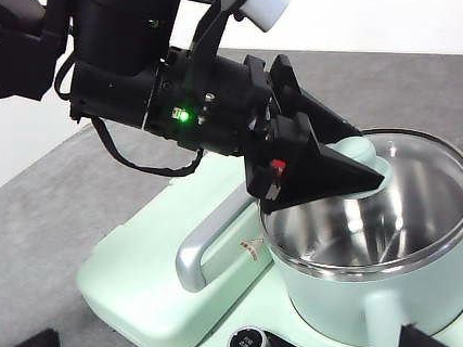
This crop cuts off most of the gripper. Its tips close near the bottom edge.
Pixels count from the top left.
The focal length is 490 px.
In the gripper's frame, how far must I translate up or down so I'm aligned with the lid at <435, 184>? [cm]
Down by 2.9 cm
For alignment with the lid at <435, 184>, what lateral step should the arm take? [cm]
Right by 15.0 cm
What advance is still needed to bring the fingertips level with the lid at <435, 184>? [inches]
9.5 in
